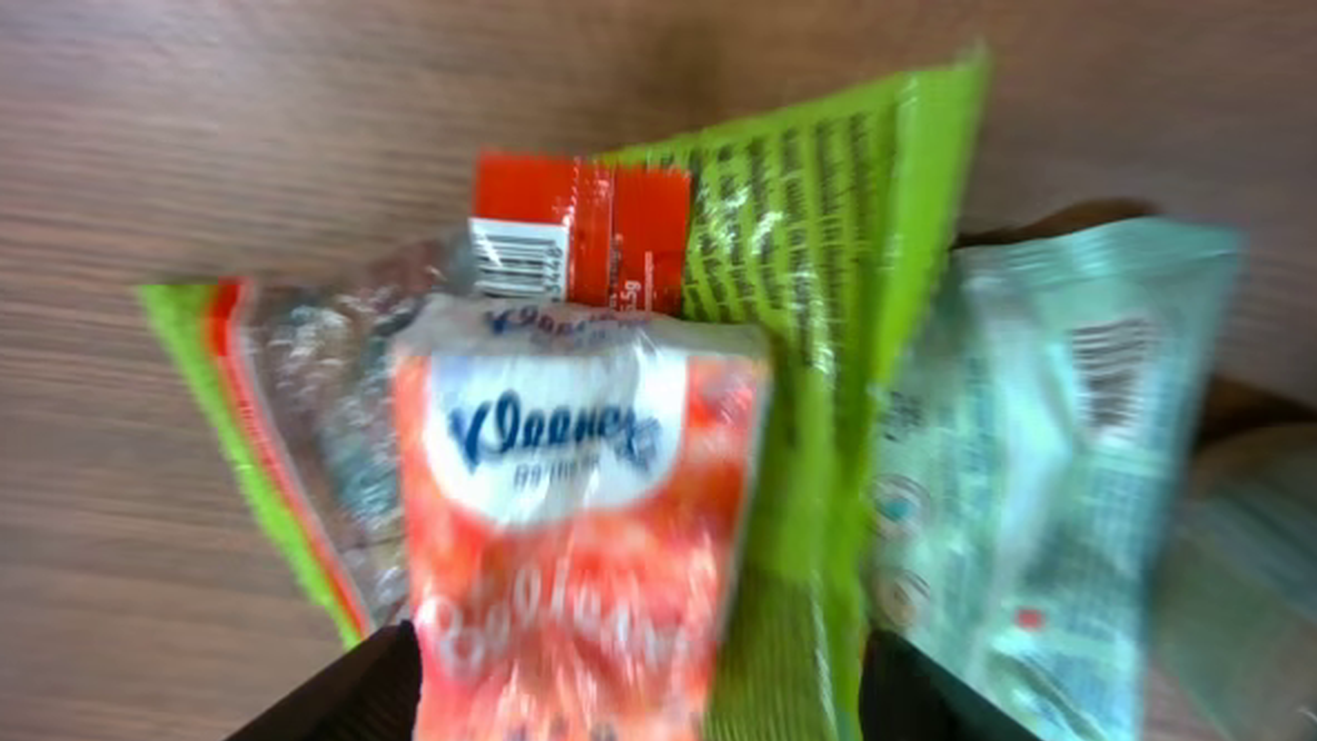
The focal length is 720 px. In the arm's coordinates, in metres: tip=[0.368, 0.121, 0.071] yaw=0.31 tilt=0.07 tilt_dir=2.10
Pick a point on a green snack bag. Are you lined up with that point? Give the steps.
Green snack bag: pixel (826, 176)
Going straight down, the gripper lands at: (638, 610)
Gap right in the picture ≈ 0.026 m
Gap up in the picture ≈ 0.060 m
Picture right, in the arm's axes = (cos(yaw), sin(yaw)) = (cos(0.31), sin(0.31)) = (0.952, 0.305)
Picture up, in the arm's axes = (-sin(yaw), cos(yaw)) = (-0.305, 0.952)
Move = gap right * picture right + gap up * picture up = 0.026 * (0.952, 0.305) + 0.060 * (-0.305, 0.952) = (0.006, 0.065) m
New position = tip + move = (0.368, 0.121) + (0.006, 0.065) = (0.374, 0.186) m
Length of the move = sqrt(0.006^2 + 0.065^2) = 0.065 m
Lined up (within 0.02 m)? 0.065 >= 0.02, so no
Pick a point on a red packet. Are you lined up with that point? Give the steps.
Red packet: pixel (579, 221)
Going straight down, the gripper lands at: (638, 610)
Gap right in the picture ≈ -0.009 m
Gap up in the picture ≈ 0.053 m
Picture right, in the arm's axes = (cos(yaw), sin(yaw)) = (cos(0.31), sin(0.31)) = (0.952, 0.305)
Picture up, in the arm's axes = (-sin(yaw), cos(yaw)) = (-0.305, 0.952)
Move = gap right * picture right + gap up * picture up = -0.009 * (0.952, 0.305) + 0.053 * (-0.305, 0.952) = (-0.025, 0.048) m
New position = tip + move = (0.368, 0.121) + (-0.025, 0.048) = (0.343, 0.169) m
Length of the move = sqrt((-0.025)^2 + 0.048^2) = 0.054 m
Lined up (within 0.02 m)? 0.054 >= 0.02, so no
